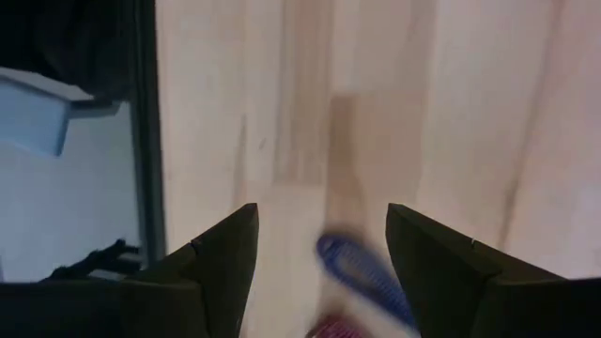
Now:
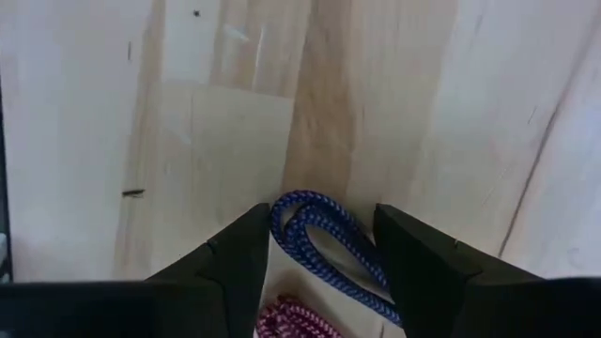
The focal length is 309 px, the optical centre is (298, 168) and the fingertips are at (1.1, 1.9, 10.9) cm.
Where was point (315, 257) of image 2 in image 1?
[351, 284]
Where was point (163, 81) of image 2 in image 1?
[247, 180]
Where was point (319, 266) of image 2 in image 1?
[355, 290]
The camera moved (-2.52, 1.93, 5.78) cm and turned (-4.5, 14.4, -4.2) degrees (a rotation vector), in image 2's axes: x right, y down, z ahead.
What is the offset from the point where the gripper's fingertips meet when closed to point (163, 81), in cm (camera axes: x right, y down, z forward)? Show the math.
Same point in image 1: (247, 180)
Lens distortion: small
With the camera's turn undone = (247, 180) rotated by (4.5, -14.4, 4.2) degrees = (162, 149)
Disparity in y = 149 − 81 = 68 px
Pixels from centre = 149 − 168 = -19 px
Depth = (focal length × move down − pixels from centre × move ahead) ÷ disparity = (309 × 1.93 − (-19) × 5.78) ÷ 68 = (596.37 − (-109.82)) ÷ 68 = 706.19 ÷ 68 = 10.4 cm
Right of the camera = (x − centre x) × depth ÷ focal length = (163 − 298) × 10.4 ÷ 309 = -4.5 cm
Down from the camera = (y − centre y) × depth ÷ focal length = (81 − 168) × 10.4 ÷ 309 = -2.9 cm
Offset = (right, down, depth) − fingertips = (-4.5, -2.9, 10.4) − (1.1, 1.9, 10.9) = (-5.6, -4.8, -0.5) cm
Between the fingers? no
